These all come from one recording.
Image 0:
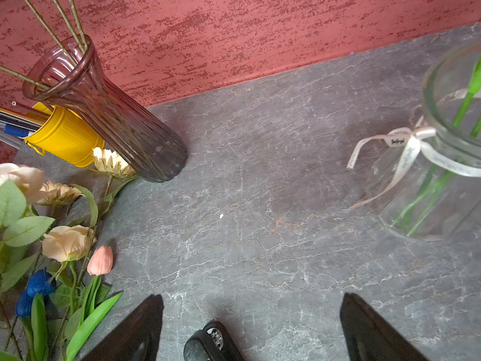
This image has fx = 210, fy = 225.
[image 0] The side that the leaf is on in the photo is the left.
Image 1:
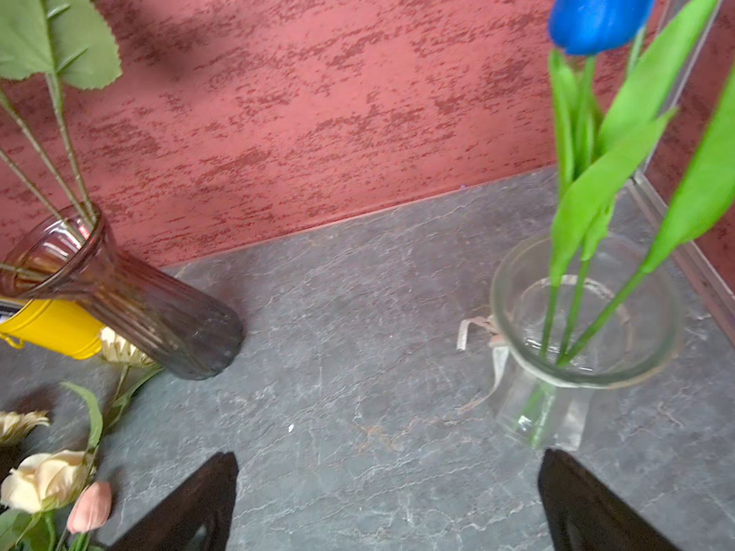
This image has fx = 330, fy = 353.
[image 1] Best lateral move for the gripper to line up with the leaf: right.
